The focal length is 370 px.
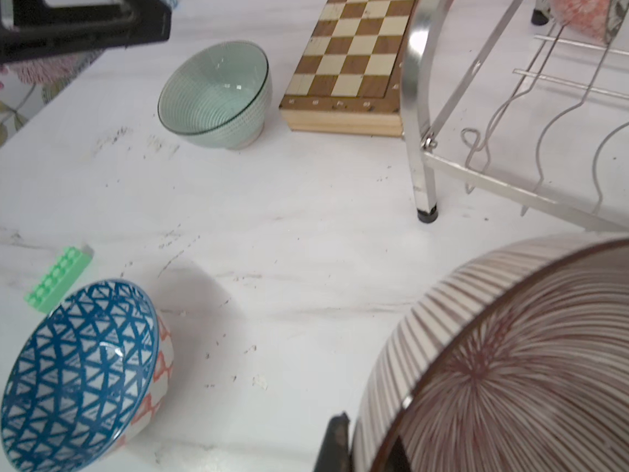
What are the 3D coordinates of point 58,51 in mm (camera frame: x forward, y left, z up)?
(163, 104, 71)

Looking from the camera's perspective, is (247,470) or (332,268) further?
(332,268)

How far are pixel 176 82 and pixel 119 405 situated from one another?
0.279m

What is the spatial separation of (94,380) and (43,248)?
0.186 meters

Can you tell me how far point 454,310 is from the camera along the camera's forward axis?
2.92 inches

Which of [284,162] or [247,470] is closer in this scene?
[247,470]

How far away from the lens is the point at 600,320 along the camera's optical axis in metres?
0.108

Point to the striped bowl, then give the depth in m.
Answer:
(585,399), 0.117 m

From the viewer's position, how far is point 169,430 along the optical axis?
0.286m

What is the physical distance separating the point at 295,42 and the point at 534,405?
0.432 metres

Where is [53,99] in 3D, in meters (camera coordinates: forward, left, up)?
(0.567, 0.367, 0.183)

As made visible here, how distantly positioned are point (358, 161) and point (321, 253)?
90 millimetres

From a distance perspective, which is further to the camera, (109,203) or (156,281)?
(109,203)

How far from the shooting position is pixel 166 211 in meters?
0.390

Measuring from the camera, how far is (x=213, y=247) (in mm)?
348

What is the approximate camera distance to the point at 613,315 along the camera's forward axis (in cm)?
10.5

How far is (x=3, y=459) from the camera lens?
0.326 metres

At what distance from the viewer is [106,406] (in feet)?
0.984
